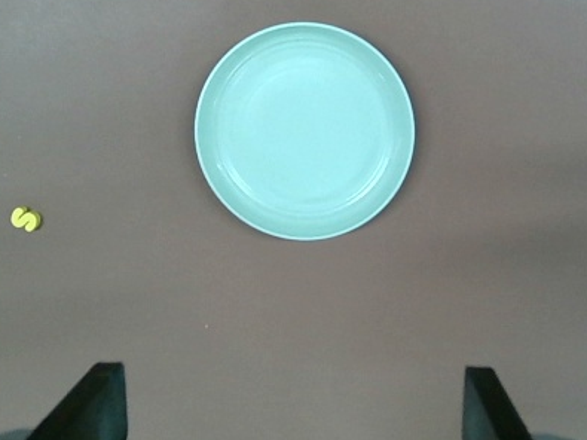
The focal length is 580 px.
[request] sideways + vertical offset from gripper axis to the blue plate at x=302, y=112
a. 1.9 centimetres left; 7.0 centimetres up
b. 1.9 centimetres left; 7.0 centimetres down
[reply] a. 1.9 centimetres left; 7.0 centimetres up
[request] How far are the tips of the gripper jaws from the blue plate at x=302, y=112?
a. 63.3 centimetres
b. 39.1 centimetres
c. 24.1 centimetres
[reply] b. 39.1 centimetres
